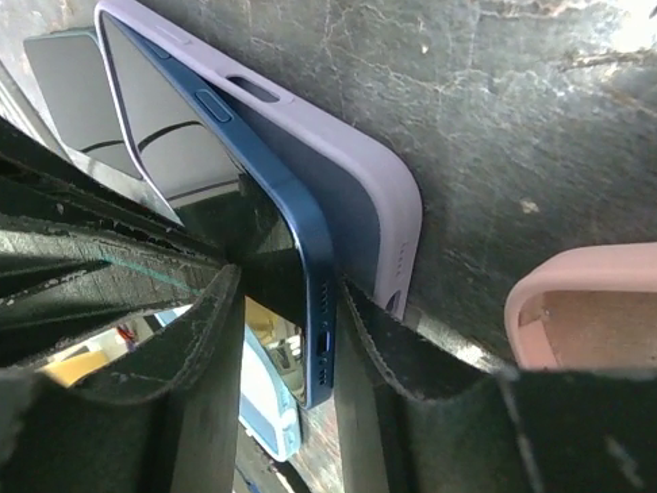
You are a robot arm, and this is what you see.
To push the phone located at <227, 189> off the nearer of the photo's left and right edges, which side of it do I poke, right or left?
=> Right
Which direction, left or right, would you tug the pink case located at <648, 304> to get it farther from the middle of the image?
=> Right
